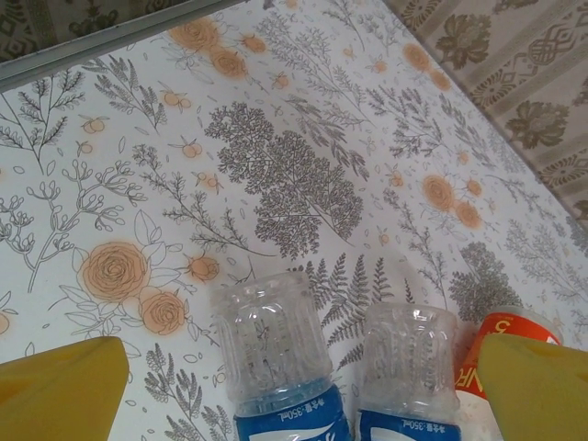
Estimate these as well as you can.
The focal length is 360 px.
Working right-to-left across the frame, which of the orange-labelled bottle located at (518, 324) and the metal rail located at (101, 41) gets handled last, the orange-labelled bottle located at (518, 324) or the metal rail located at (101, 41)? the metal rail
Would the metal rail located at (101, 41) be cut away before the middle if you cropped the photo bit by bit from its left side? yes
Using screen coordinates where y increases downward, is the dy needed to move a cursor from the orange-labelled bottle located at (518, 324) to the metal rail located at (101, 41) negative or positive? negative
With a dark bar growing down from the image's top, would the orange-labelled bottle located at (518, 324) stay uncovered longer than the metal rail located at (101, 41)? yes
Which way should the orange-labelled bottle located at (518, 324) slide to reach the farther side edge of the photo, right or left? left
